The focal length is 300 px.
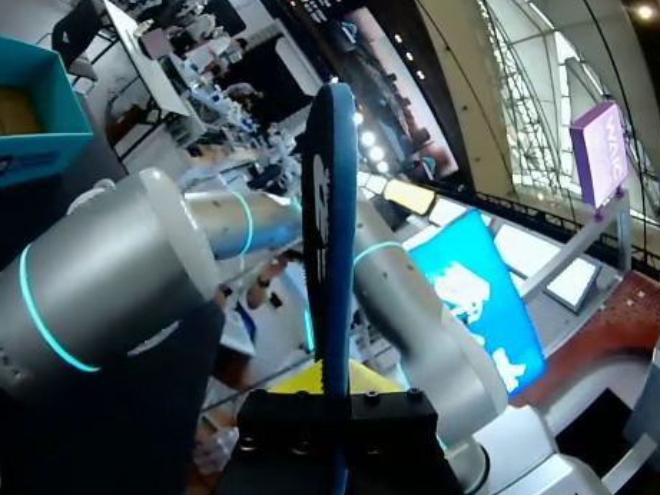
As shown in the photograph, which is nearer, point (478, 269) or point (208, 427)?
point (478, 269)

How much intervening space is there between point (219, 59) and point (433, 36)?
405.9 centimetres

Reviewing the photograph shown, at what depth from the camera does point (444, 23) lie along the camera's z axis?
418.2 centimetres

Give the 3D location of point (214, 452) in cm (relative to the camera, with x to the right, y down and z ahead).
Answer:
(-59.1, 102.5, 118.1)

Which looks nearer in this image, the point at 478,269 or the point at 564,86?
the point at 478,269

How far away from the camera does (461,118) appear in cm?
514.6

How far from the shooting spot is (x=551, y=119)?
13.835 feet

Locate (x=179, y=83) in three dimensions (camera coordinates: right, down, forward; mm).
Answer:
(-1404, -1501, 2251)

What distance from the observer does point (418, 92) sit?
5908 millimetres

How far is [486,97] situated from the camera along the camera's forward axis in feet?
15.695

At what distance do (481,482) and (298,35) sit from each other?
7.549 m

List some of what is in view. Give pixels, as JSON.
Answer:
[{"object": "teal shoebox", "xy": [9, 130]}, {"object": "blue insole", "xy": [328, 223]}]

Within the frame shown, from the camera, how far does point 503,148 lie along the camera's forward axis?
16.965 feet

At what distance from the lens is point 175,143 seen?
2.135 meters

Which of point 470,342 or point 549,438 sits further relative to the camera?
point 549,438

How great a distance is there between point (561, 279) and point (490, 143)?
3970 mm

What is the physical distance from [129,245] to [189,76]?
3.188 meters

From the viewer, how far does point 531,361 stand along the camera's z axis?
1.265 metres
